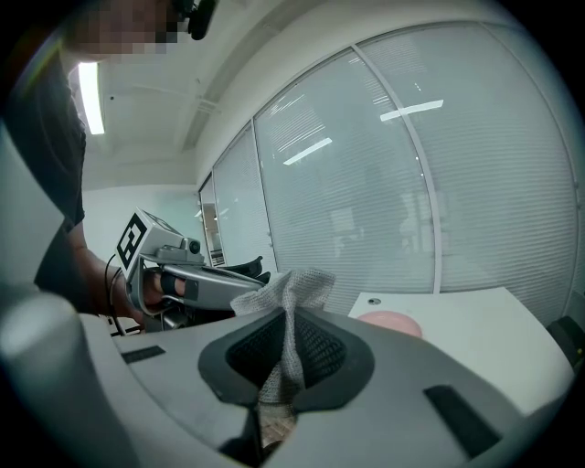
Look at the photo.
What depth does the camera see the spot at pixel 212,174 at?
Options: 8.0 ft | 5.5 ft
5.5 ft
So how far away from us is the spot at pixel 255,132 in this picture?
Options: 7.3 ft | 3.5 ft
3.5 ft
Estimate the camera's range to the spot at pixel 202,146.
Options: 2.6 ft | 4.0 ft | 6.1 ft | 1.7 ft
6.1 ft
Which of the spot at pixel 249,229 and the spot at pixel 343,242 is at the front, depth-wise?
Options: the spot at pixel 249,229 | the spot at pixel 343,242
the spot at pixel 343,242
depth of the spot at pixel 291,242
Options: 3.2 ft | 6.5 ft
3.2 ft
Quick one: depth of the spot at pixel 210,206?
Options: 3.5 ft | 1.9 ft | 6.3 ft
6.3 ft
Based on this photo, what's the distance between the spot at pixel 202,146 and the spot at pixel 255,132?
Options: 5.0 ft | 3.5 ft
5.0 ft
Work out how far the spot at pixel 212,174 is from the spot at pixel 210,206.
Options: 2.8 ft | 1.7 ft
1.7 ft
